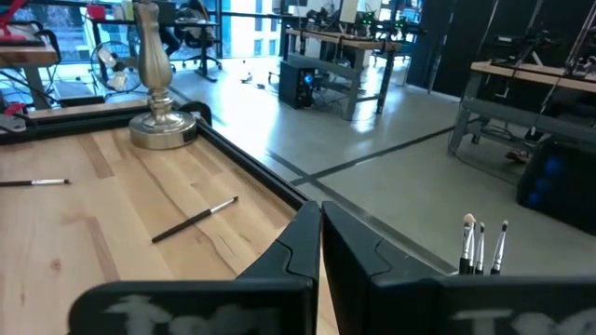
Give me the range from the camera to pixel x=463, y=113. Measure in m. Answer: 2.670 m
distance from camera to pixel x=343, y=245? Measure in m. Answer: 0.076 m
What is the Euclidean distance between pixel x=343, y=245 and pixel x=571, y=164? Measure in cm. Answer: 248.6 cm
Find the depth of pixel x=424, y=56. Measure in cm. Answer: 442.3 cm
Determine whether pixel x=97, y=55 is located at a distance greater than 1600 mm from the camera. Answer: yes
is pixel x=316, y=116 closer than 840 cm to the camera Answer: yes
